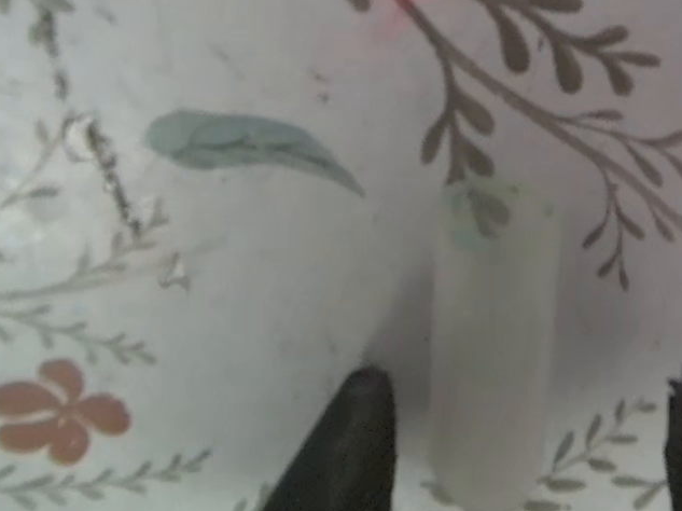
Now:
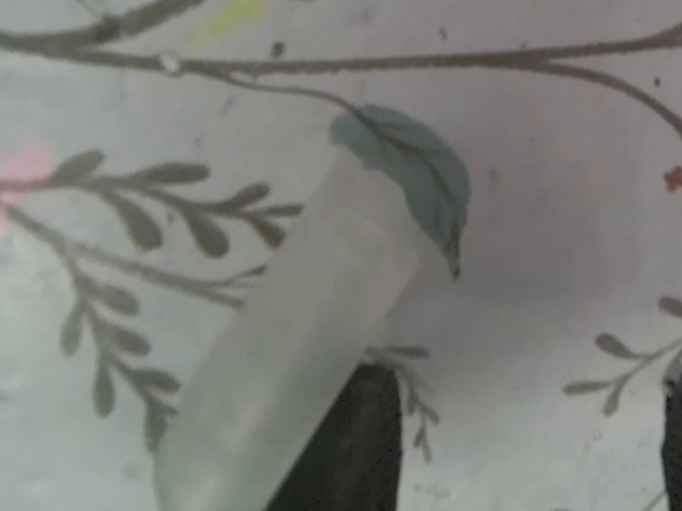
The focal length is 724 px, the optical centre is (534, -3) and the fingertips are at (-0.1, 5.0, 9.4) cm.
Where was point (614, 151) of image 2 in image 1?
out of view
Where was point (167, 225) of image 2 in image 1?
[535, 51]
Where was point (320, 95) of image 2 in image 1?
out of view
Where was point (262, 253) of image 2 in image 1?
[608, 97]
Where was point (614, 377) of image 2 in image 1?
out of view
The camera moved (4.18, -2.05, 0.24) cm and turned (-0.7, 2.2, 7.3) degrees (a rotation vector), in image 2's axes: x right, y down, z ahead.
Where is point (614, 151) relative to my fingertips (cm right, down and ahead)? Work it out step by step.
Same point in image 1: out of view, so can't triangulate
Depth by eye ≈ 10.4 cm
Right of the camera = (x − centre x) × depth ÷ focal length = (614 − 534) × 10.4 ÷ 724 = 1.1 cm
Down from the camera = (y − centre y) × depth ÷ focal length = (151 − (-3)) × 10.4 ÷ 724 = 2.2 cm
Offset = (right, down, depth) − fingertips = (1.1, 2.2, 10.4) − (-0.1, 5.0, 9.4) = (1.2, -2.8, 1.0) cm
Would closing now pinch that exact spot? no
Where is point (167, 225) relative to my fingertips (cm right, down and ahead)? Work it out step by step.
Same point in image 1: (535, 51)
Lens distortion: small
With the camera's turn undone = (535, 51) rotated by (0.7, -2.2, -7.3) degrees = (514, 43)
Disparity in x = 514 − 167 = 347 px
Pixels from centre = 514 − 534 = -20 px
Depth = (focal length × move right − pixels from centre × move ahead) ÷ disparity = (724 × 4.18 − (-20) × 0.24) ÷ 347 = (3026.32 − (-4.8)) ÷ 347 = 3031.12 ÷ 347 = 8.7 cm
Right of the camera ≈ -4.4 cm
Down from the camera ≈ 2.6 cm
Offset = (right, down, depth) − fingertips = (-4.4, 2.6, 8.7) − (-0.1, 5.0, 9.4) = (-4.3, -2.4, -0.7) cm
Would closing now pinch that exact spot? no
